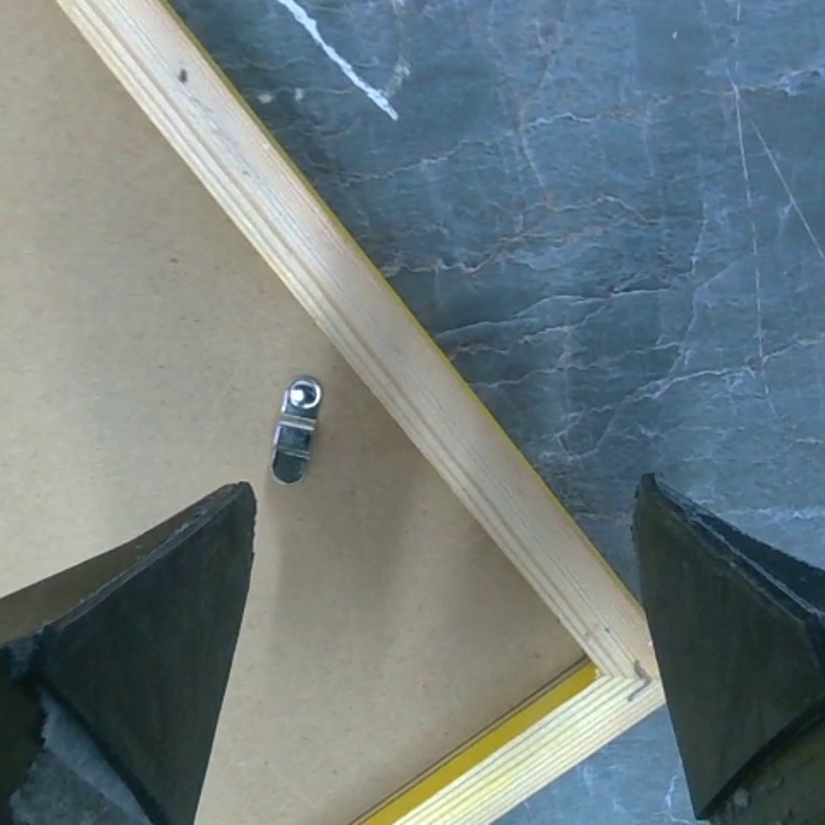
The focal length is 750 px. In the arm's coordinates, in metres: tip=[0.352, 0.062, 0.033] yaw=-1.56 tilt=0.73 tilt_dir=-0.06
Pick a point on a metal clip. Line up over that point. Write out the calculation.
Metal clip: pixel (305, 391)
Spot straight below the gripper: (438, 479)
Error right in the image ≈ -0.030 m
Error up in the image ≈ 0.019 m
Image right, in the arm's axes = (cos(yaw), sin(yaw)) = (cos(-1.56), sin(-1.56)) = (0.011, -1.000)
Image up, in the arm's axes = (-sin(yaw), cos(yaw)) = (1.000, 0.011)
Move = error right × image right + error up × image up = -0.030 × (0.011, -1.000) + 0.019 × (1.000, 0.011) = (0.019, 0.030) m
Goal = tip + move = (0.352, 0.062) + (0.019, 0.030) = (0.371, 0.092) m
Length of the move = √(0.019² + 0.030²) = 0.036 m
Lined up before the move (within 0.02 m)? 0.036 ≥ 0.02, so no
